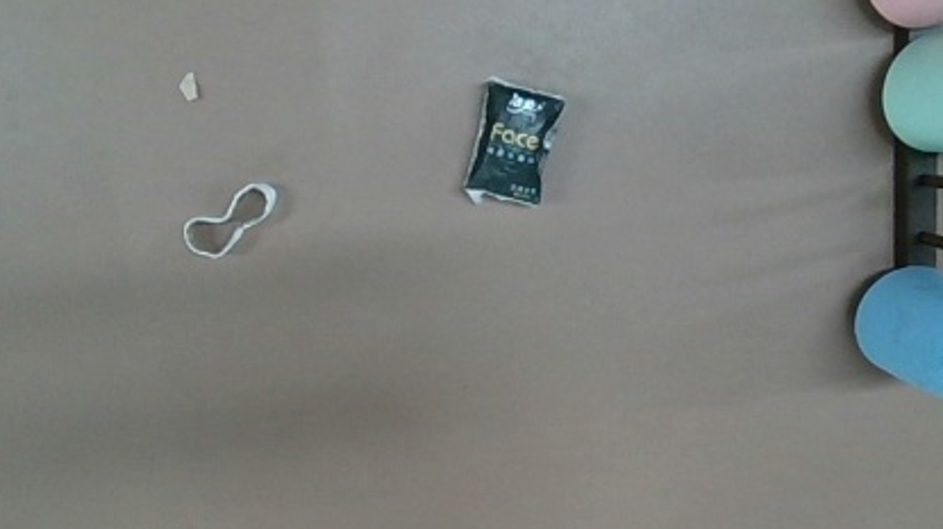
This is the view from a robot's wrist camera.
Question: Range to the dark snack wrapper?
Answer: Roughly 59.4 centimetres.

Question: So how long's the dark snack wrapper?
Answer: Roughly 7.4 centimetres.

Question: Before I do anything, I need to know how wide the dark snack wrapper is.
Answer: Roughly 4.8 centimetres.

